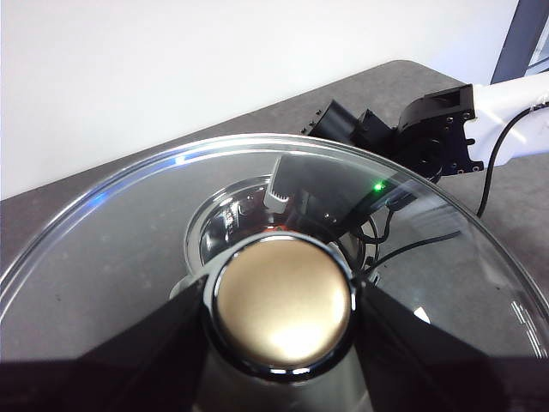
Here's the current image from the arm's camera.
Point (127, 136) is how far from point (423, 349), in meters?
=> approx. 0.859m
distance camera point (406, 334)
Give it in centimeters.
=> approx. 8.8cm
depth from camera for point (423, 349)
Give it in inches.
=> approx. 3.2in
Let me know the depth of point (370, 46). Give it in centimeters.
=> approx. 109.7cm
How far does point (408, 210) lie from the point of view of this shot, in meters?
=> approx. 0.236m
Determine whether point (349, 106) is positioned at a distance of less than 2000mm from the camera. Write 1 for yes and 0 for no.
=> 1
